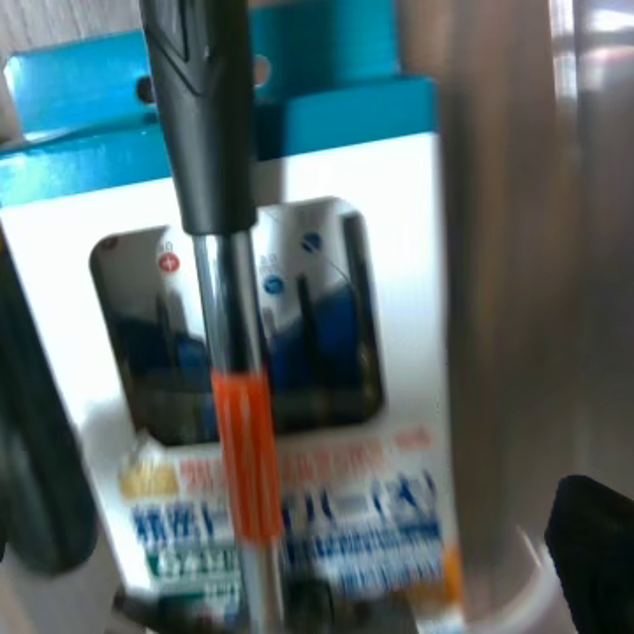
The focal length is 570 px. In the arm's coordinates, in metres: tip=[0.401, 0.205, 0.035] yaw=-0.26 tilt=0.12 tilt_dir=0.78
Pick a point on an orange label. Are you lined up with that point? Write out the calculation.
Orange label: at (243, 404)
Going straight down, the gripper lands at: (267, 499)
Error right in the image ≈ -0.004 m
Error up in the image ≈ 0.020 m
Image right, in the arm's axes = (cos(yaw), sin(yaw)) = (cos(-0.26), sin(-0.26)) = (0.966, -0.257)
Image up, in the arm's axes = (-sin(yaw), cos(yaw)) = (0.257, 0.966)
Move = error right · image right + error up · image up = -0.004 · (0.966, -0.257) + 0.020 · (0.257, 0.966) = (0.001, 0.020) m
Goal = tip + move = (0.401, 0.205) + (0.001, 0.020) = (0.402, 0.225) m
Length of the move = √(0.001² + 0.020²) = 0.02002 m
Lined up (within 0.02 m)? 0.02002 ≥ 0.02, so no
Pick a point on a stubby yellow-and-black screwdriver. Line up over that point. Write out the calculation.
Stubby yellow-and-black screwdriver: at (16, 407)
Going straight down, the gripper lands at: (267, 499)
Error right in the image ≈ -0.052 m
Error up in the image ≈ 0.006 m
Image right, in the arm's axes = (cos(yaw), sin(yaw)) = (cos(-0.26), sin(-0.26)) = (0.966, -0.257)
Image up, in the arm's axes = (-sin(yaw), cos(yaw)) = (0.257, 0.966)
Move = error right · image right + error up · image up = -0.052 · (0.966, -0.257) + 0.006 · (0.257, 0.966) = (-0.049, 0.019) m
Goal = tip + move = (0.401, 0.205) + (-0.049, 0.019) = (0.352, 0.224) m
Length of the move = √((-0.049)² + 0.019²) = 0.053 m
Lined up before the move (within 0.02 m)? 0.053 ≥ 0.02, so no
